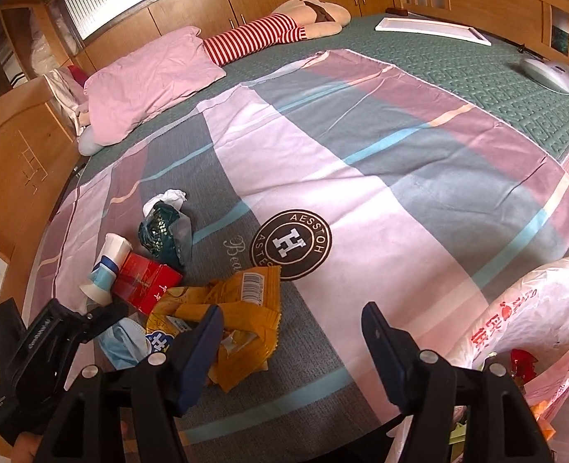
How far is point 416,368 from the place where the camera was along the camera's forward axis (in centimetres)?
6.4

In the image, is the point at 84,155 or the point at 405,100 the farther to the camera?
the point at 84,155

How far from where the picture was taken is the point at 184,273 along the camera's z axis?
261 mm

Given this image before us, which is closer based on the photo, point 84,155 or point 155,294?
point 155,294

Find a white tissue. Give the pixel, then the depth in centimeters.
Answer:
(172, 197), 30.2 centimeters

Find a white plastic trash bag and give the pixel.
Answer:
(546, 325)

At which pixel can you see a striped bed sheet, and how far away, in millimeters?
[381,160], 278 millimeters

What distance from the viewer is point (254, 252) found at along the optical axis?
0.251m

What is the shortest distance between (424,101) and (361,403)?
431mm

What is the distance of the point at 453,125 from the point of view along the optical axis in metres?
0.287

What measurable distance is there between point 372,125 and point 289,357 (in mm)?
311

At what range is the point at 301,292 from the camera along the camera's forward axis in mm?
212

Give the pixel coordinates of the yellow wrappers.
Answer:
(236,317)

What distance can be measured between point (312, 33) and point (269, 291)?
1.027 meters

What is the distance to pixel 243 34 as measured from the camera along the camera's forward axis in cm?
78.3

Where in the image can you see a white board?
[431, 27]

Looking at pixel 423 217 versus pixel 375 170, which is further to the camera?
pixel 375 170

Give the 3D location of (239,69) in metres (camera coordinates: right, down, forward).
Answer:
(-0.157, -0.543, 0.723)

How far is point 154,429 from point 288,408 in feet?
0.486

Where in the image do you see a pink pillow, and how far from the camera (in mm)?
(149,81), 646 mm

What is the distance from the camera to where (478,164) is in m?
0.235

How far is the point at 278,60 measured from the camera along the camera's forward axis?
678 mm

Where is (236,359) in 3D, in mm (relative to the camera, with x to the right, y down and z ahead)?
(-33, 84, 152)
